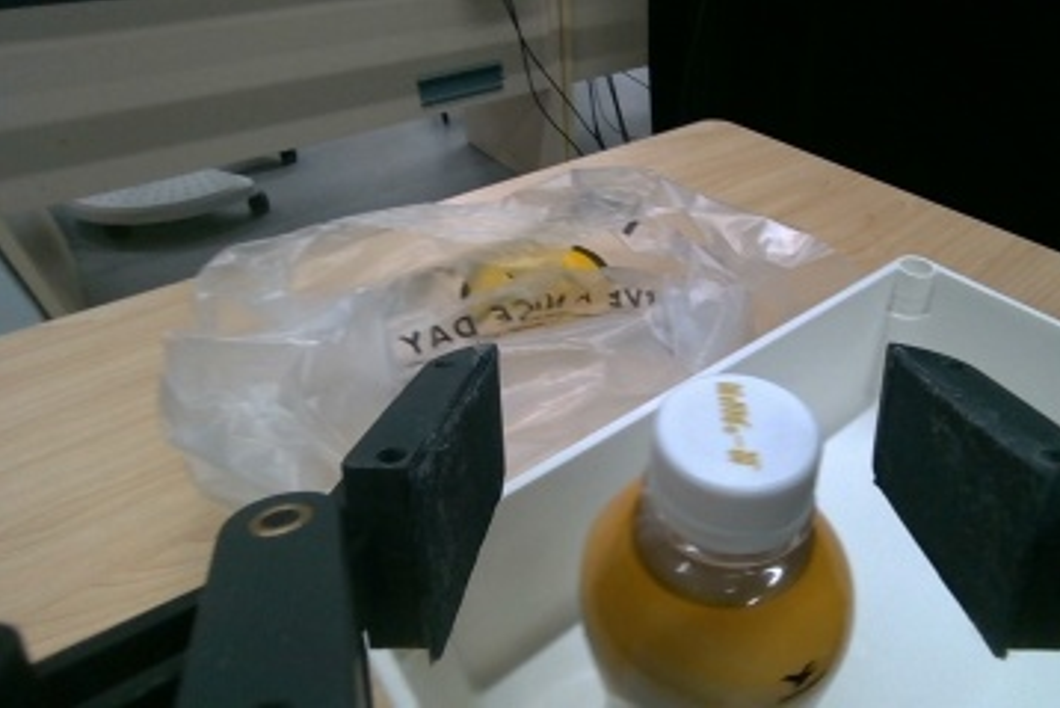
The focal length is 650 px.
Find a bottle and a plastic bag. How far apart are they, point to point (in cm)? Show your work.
Bottle: at (715, 582), depth ≈ 11.5 cm
Plastic bag: at (602, 271), depth ≈ 39.7 cm
Offset across the image ≈ 9.6 cm
Depth offset = 39.7 - 11.5 = 28.2 cm
Total distance = √(offset across the image² + depth offset²) = √(9.6² + 28.2²) = 29.8 cm
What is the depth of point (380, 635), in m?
0.07
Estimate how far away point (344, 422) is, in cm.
25.2
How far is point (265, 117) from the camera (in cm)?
127.0
